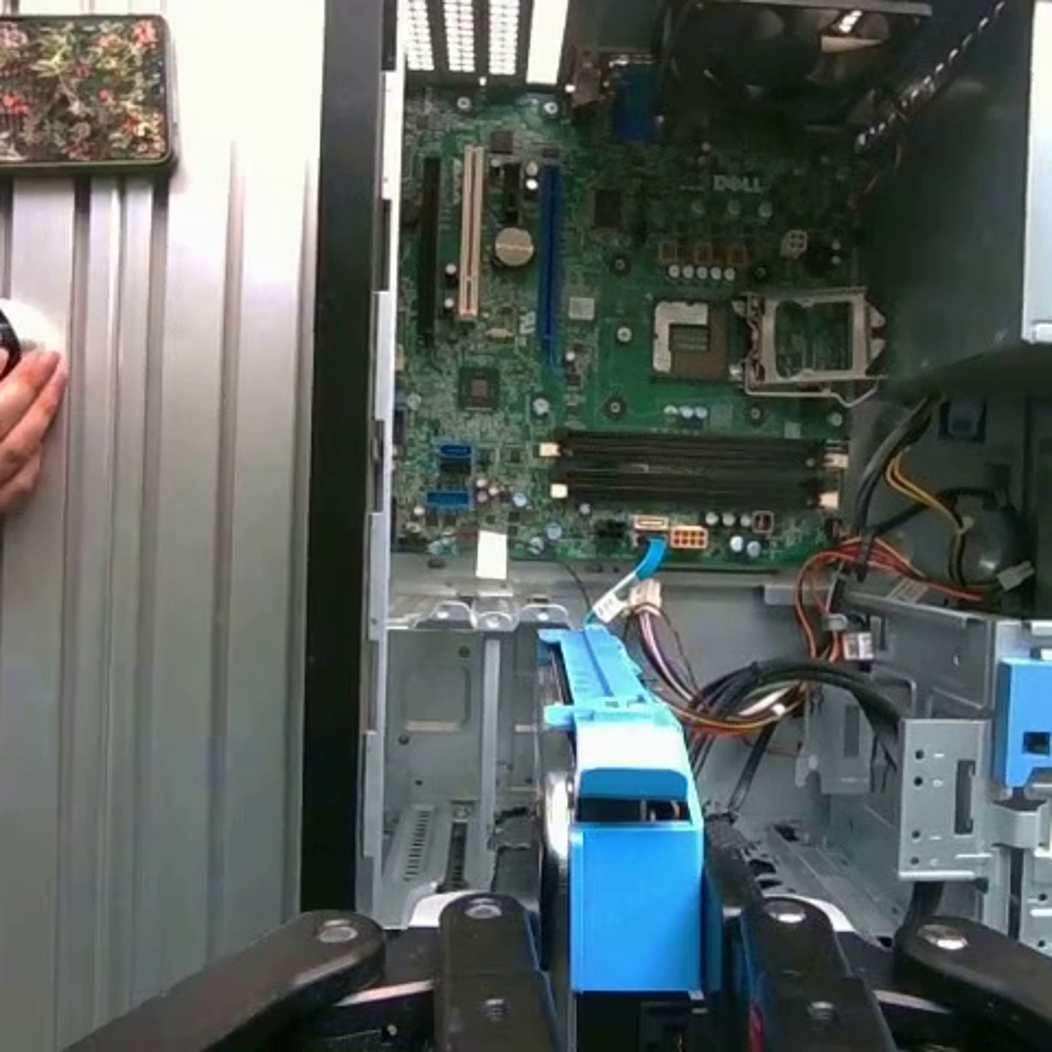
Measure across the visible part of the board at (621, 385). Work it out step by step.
Actual size ≈ 21.8 cm
Opposite edges: (613, 558), (633, 144)
Size in pixels = √((633 - 613)² + (558 - 144)²) = 414 px
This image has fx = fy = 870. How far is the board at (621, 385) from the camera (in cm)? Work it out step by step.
Depth = focal length · actual size / size in pixels = 870 · 21.8 / 414 = 45.8 cm
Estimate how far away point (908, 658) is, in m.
0.39
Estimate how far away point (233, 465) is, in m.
0.46
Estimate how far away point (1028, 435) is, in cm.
47.9
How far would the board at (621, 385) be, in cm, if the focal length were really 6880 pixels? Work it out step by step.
Depth = focal length · actual size / size in pixels = 6880 · 21.8 / 414 = 362.3 cm
